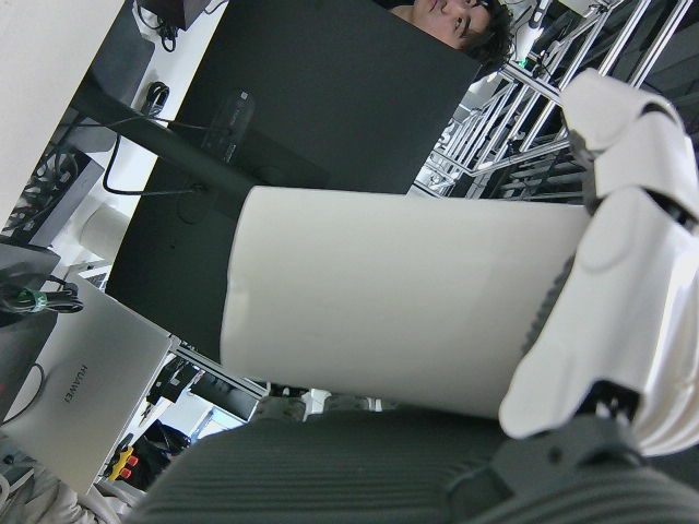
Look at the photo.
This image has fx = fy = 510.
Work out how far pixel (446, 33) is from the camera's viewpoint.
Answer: ~118.2 cm
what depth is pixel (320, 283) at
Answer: ~11.5 cm
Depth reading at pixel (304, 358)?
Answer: ~12.2 cm
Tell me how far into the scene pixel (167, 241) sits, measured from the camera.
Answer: ~70.9 cm
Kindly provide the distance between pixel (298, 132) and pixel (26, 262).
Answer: ~39.3 cm
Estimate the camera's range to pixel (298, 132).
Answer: ~65.0 cm
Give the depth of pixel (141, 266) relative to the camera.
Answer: ~72.7 cm
